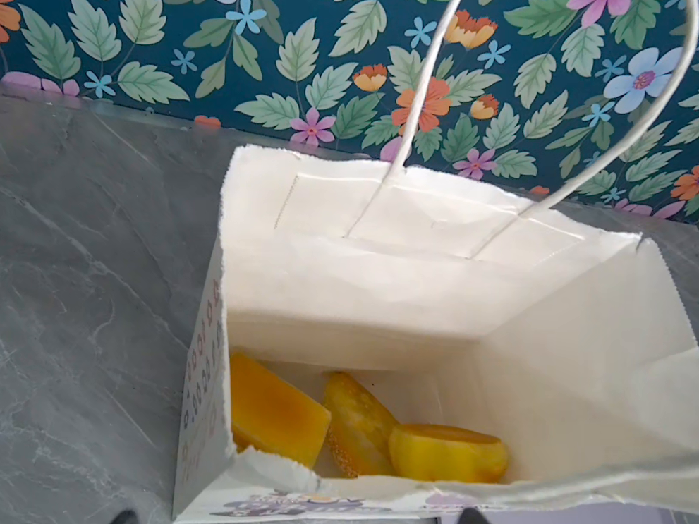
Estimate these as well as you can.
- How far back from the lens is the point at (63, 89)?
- 20.1 inches
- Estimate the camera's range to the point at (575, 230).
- 10.2 inches
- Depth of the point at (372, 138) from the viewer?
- 24.9 inches
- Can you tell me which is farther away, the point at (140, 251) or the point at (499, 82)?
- The point at (499, 82)
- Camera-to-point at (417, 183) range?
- 8.8 inches
